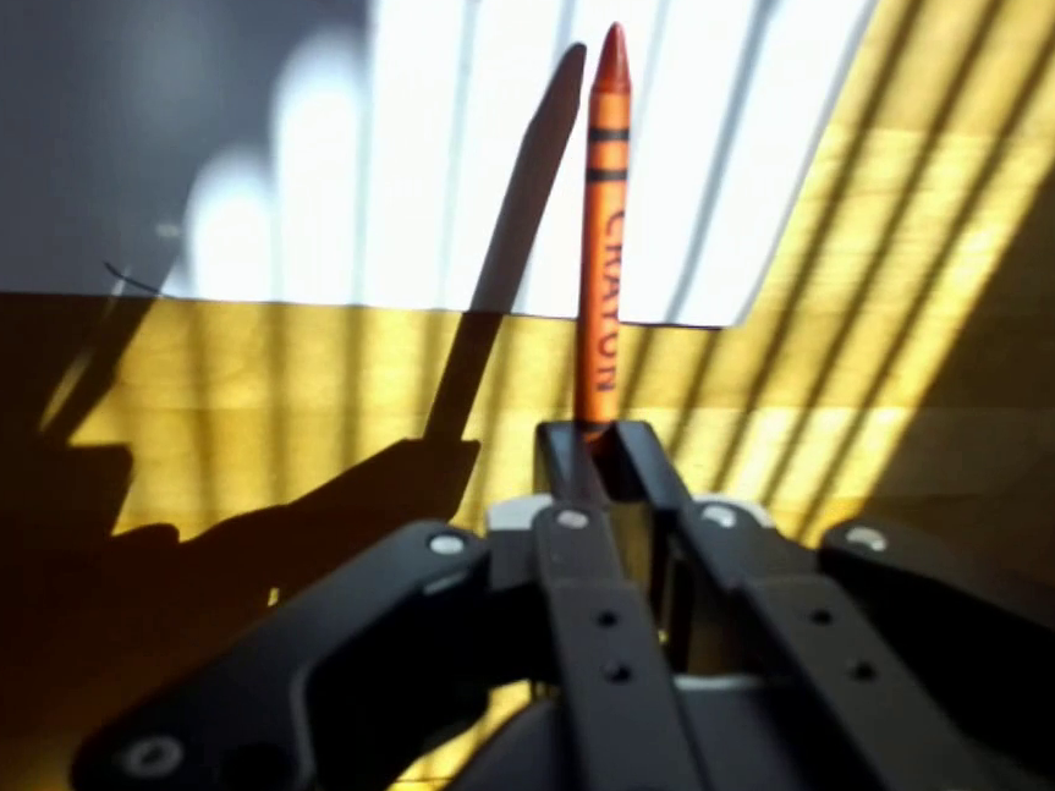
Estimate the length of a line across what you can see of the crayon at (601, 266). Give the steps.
Actual span ≈ 7.0 cm
Edges: (593, 434), (613, 24)
Apparent span = √((613 - 593)² + (434 - 24)²) = 410 px
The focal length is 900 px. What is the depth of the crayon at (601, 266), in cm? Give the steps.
Depth = focal length · actual span / apparent span = 900 · 7.0 / 410 = 15.4 cm
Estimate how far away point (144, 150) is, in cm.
15.1
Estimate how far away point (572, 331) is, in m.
0.186
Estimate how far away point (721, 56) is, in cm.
15.5
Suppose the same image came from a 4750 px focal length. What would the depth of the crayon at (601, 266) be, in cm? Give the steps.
Depth = focal length · actual span / apparent span = 4750 · 7.0 / 410 = 81.1 cm
